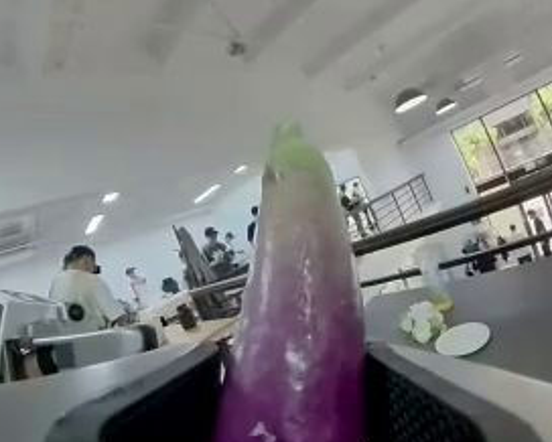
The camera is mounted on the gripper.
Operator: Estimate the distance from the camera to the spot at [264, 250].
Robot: approximately 4.0 inches
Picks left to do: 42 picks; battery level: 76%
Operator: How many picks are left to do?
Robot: 42 picks
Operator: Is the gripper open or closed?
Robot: Partly open, around an object
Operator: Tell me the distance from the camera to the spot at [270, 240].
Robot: approximately 4.0 inches
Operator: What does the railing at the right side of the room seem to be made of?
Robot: The railing seems to be made of dark metal.
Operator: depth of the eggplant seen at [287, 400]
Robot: approximately 3.2 inches
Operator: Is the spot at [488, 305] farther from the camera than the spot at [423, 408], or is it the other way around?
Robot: the spot at [488, 305]
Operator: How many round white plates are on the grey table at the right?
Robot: One
